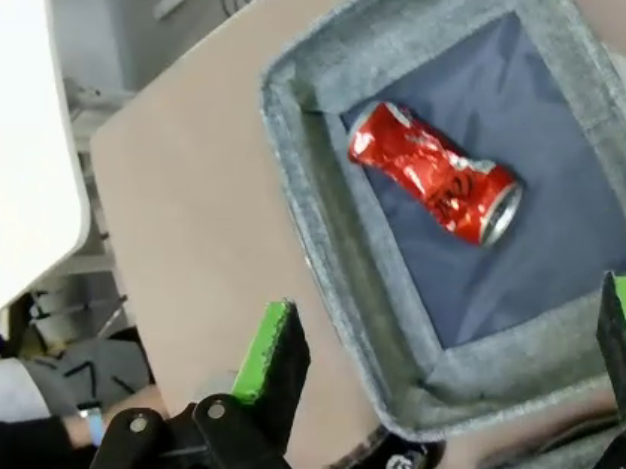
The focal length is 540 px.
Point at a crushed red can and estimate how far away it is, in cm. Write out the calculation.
Location: (474, 196)
Edges: (352, 124), (511, 220)
Size in the image = √((511 - 352)² + (220 - 124)²) = 186 px
True size ≈ 12.7 cm
Distance from the camera = focal length · true size / size in the image = 540 · 12.7 / 186 = 36.9 cm
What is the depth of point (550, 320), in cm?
34.7
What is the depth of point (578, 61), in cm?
34.3
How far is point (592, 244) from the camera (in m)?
0.341
